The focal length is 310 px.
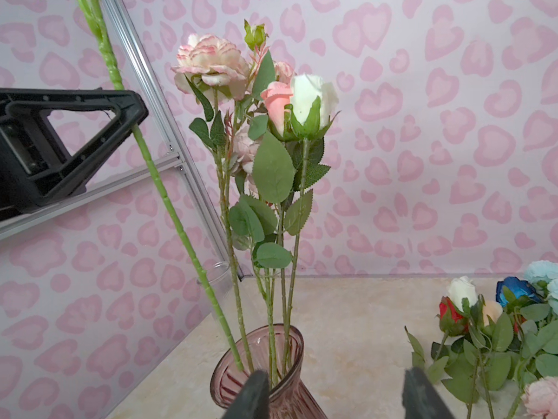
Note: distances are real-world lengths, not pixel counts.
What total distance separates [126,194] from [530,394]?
893mm

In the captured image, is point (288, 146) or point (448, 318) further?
point (448, 318)

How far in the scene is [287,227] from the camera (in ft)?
1.130

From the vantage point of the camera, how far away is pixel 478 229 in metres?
0.578

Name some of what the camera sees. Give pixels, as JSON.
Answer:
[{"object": "ribbed pink glass vase", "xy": [286, 410]}]

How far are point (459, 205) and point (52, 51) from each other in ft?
3.061

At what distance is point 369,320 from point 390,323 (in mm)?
48

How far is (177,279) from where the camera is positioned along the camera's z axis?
37.30 inches

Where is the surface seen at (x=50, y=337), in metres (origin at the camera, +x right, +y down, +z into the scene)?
(-0.458, 0.246, 0.736)

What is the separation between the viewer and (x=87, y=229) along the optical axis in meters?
0.801

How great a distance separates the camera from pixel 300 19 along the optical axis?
25.01 inches

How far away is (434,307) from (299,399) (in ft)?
1.211

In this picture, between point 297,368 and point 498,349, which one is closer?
point 297,368

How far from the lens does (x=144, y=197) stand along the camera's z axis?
2.955ft

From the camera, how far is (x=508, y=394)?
372 millimetres

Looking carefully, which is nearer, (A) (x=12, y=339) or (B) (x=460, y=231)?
(B) (x=460, y=231)

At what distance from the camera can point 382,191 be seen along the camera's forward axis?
2.205 feet

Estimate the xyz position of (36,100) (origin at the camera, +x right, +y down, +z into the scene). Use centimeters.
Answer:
(-13.9, -6.0, 21.2)
